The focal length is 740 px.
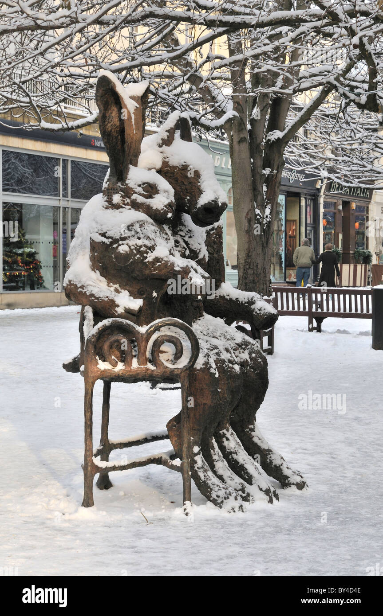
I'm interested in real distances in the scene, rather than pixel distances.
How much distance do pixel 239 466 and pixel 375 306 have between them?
8.12 metres

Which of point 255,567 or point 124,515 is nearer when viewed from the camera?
point 255,567

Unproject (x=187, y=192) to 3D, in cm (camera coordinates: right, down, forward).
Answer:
(-3, -68, 437)

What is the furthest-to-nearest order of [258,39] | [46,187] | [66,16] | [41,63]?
[46,187], [41,63], [258,39], [66,16]

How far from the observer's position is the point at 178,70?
46.2 feet

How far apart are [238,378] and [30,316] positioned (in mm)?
13917

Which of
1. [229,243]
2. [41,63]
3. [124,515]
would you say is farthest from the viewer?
[229,243]

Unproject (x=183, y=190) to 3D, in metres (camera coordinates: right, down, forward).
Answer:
(-0.04, -0.69, 4.37)

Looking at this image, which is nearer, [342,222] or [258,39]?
[258,39]

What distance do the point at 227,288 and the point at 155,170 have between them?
907 millimetres

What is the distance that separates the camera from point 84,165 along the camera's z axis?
21.4m

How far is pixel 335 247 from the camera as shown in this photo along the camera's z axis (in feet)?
116

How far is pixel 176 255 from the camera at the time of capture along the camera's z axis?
4.19 meters

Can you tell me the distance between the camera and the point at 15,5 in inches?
307

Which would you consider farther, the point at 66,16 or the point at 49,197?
the point at 49,197

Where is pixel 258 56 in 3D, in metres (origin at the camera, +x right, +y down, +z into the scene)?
(0.91, -3.41, 10.11)

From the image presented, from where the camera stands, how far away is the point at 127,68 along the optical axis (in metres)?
8.45

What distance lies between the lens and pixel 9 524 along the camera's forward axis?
3902mm

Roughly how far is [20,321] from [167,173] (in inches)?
481

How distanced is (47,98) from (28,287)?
27.4 ft

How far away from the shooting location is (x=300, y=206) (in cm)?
3169

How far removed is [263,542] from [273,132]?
360 inches
